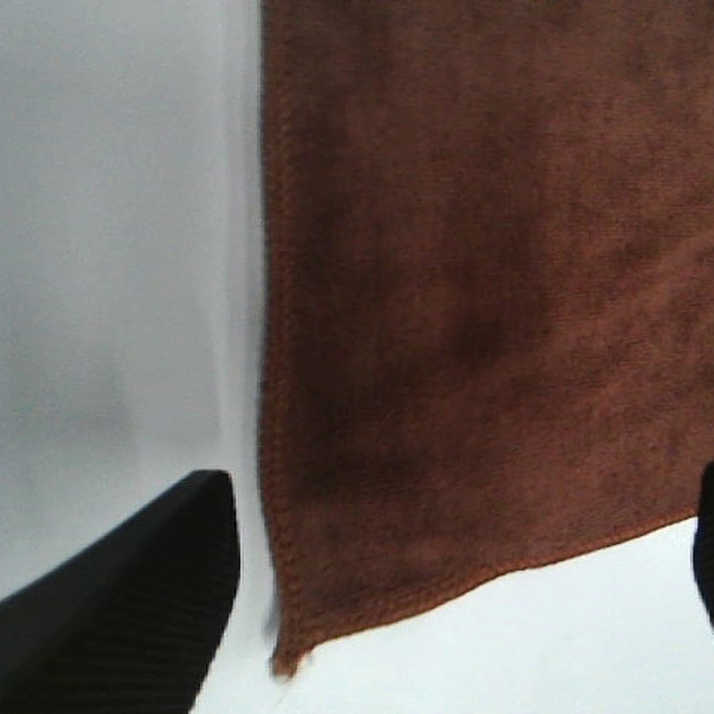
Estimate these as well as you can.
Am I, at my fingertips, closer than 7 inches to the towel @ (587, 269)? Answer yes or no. Yes.
